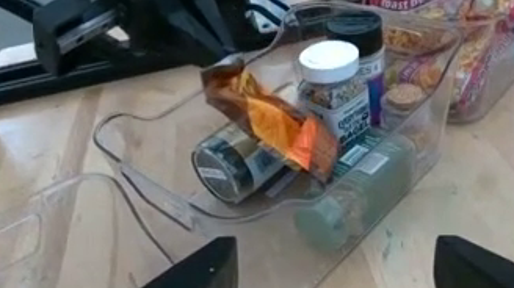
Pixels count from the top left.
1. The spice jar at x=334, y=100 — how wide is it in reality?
about 51 mm
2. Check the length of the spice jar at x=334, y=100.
about 82 mm
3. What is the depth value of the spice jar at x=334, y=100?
about 370 mm
